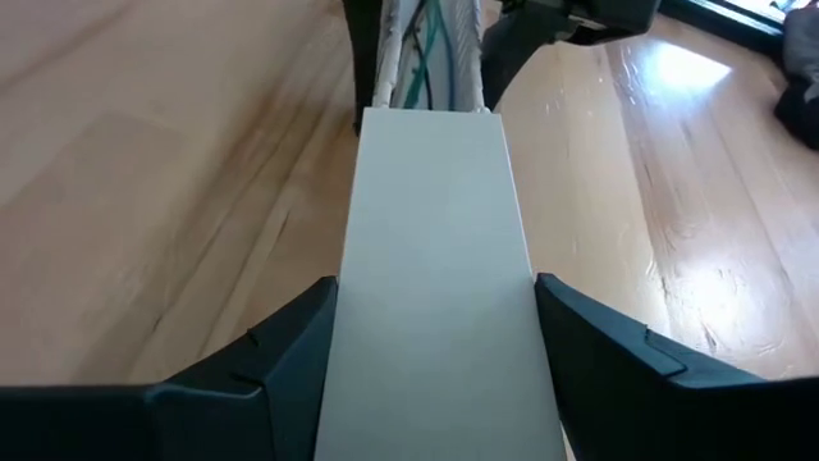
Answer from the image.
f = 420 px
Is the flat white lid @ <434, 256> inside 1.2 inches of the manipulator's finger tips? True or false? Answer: true
